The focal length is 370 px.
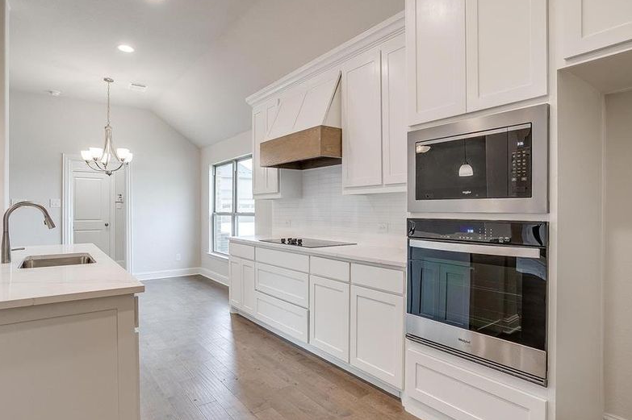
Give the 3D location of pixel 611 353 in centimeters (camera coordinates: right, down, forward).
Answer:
(162, 79, 207)

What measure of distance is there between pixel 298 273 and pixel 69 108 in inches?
208

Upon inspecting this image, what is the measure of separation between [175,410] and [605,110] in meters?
3.09

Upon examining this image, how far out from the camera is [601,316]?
2.07 m

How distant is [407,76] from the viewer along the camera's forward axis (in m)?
2.32

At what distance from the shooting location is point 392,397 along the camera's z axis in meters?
2.50

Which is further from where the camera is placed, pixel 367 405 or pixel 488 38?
pixel 367 405

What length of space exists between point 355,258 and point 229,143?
4250mm

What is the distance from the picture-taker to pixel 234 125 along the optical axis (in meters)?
5.77

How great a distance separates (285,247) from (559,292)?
2.21m

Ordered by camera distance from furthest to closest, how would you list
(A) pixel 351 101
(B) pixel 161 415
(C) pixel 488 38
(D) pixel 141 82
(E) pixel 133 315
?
1. (D) pixel 141 82
2. (A) pixel 351 101
3. (B) pixel 161 415
4. (C) pixel 488 38
5. (E) pixel 133 315

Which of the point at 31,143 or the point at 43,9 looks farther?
the point at 31,143

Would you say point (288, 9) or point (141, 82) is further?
point (141, 82)

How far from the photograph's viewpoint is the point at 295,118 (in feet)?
12.0

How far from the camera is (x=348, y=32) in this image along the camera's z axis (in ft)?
10.5

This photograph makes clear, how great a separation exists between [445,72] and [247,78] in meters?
3.01

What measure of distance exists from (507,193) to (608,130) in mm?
812

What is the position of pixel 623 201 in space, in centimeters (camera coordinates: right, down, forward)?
(165, -4, 205)

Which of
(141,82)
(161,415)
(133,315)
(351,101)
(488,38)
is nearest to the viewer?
(133,315)

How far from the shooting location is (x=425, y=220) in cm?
218

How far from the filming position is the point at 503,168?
185 cm

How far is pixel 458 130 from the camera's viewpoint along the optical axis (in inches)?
80.1

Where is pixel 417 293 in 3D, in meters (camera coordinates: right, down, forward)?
(0.61, 0.50, 2.23)
